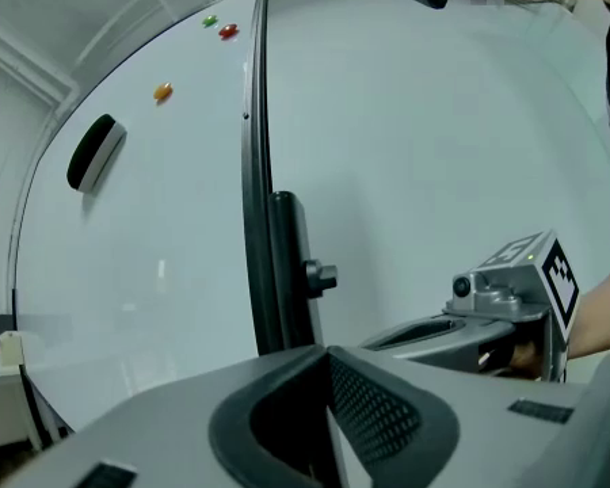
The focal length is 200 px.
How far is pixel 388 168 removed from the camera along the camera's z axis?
562 millimetres

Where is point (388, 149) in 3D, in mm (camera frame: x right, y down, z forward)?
(256, -297, 572)

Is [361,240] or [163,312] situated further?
[163,312]

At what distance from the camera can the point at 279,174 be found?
0.66 m

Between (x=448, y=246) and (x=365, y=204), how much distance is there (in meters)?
0.26

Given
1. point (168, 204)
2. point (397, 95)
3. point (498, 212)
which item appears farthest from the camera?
point (168, 204)

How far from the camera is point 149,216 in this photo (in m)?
0.79

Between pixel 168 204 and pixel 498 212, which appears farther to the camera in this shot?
pixel 168 204

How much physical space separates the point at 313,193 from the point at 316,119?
0.963ft

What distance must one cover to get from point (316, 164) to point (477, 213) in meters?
0.51

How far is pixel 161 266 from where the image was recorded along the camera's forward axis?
0.71 meters

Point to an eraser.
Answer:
[96,151]

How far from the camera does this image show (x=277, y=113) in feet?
2.36

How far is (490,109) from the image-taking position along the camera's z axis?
1.612ft

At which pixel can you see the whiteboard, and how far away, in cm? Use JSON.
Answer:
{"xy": [137, 237], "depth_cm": 79.0}

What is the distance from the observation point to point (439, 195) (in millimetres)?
505

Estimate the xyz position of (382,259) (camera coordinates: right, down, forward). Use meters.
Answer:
(0.208, 0.042, 0.521)

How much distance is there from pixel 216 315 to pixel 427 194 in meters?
0.74

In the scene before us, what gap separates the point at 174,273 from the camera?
68.5cm
